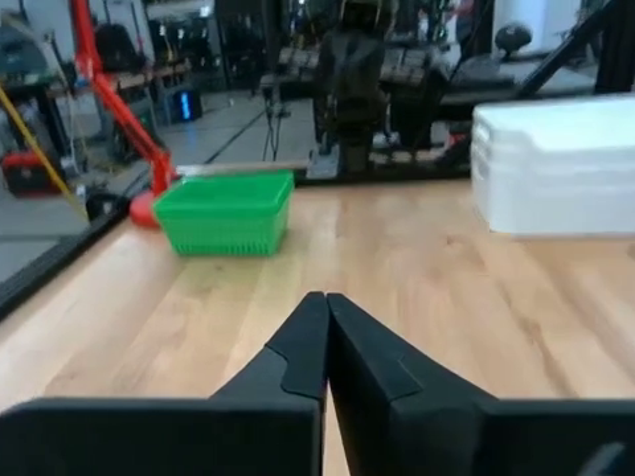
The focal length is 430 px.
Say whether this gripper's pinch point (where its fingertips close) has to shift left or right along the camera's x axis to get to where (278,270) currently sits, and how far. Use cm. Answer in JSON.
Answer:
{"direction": "left", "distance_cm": 4.5}

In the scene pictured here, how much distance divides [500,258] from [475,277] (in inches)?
1.95

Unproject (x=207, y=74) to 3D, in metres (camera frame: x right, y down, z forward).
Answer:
(-1.070, -1.575, 4.064)

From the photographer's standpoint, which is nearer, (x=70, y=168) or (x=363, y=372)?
(x=363, y=372)

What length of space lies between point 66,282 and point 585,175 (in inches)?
23.01

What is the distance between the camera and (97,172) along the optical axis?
12.812 feet

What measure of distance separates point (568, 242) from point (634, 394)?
225mm

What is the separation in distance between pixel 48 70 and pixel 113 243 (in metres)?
3.661

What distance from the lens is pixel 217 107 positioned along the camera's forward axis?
165.27 inches

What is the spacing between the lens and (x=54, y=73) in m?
3.355

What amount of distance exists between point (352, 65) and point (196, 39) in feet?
13.098

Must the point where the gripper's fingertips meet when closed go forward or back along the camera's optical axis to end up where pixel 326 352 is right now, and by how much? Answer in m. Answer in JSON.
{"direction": "back", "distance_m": 0.031}

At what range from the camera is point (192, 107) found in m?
4.100

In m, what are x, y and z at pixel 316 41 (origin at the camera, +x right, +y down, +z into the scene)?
(-0.002, -0.240, 0.526)

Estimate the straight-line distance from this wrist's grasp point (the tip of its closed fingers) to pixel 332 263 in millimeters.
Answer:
372

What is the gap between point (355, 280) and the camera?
0.446m

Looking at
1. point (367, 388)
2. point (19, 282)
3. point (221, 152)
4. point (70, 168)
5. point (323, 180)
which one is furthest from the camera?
point (70, 168)

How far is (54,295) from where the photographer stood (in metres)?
0.455

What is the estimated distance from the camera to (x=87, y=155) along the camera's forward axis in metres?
3.880

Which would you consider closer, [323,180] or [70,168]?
[323,180]

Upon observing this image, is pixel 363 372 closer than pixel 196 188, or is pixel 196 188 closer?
pixel 363 372

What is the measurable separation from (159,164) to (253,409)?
0.658 meters

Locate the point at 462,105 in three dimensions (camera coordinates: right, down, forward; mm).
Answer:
(343, -317, 1056)

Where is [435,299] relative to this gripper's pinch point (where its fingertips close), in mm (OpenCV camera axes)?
(107, 37, 295)

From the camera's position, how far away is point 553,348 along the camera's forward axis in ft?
1.110

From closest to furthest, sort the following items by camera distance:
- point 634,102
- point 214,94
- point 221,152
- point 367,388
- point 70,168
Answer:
point 367,388 → point 634,102 → point 221,152 → point 70,168 → point 214,94

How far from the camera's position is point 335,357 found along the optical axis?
0.281ft
